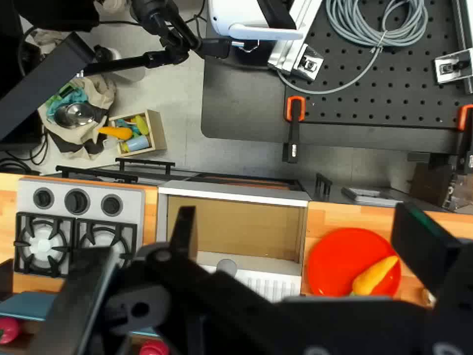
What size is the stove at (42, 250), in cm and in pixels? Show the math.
Real size ≈ 14.1 cm
Edges: (40, 275), (46, 215)
Size in pixels = √((46 − 40)² + (275 − 215)²) = 60 px
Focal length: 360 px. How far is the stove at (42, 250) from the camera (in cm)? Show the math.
Depth = focal length × real size ÷ size in pixels = 360 × 14.1 ÷ 60 = 84.6 cm
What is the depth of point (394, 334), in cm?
8.4
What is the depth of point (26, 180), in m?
0.832
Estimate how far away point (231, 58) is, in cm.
75.2
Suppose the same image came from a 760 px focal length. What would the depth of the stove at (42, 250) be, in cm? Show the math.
Depth = focal length × real size ÷ size in pixels = 760 × 14.1 ÷ 60 = 178.6 cm
